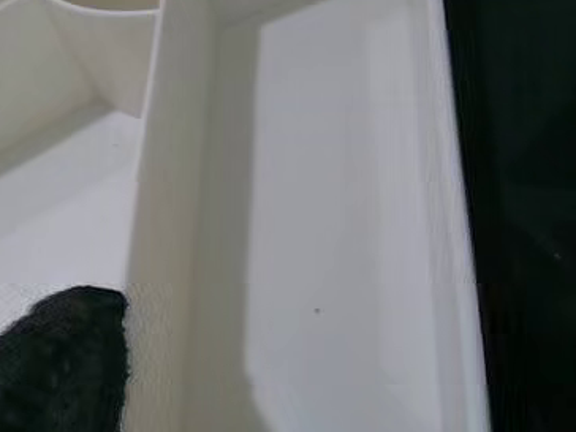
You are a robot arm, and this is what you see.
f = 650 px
By my estimate, the point at (312,285) is 5.1 in from the camera.
The actual distance between the point at (83,345) and the point at (73,220) is close to 3.4 in.
With the point at (83,345) set to zero depth, the point at (277,241) sits at 2.2 in.
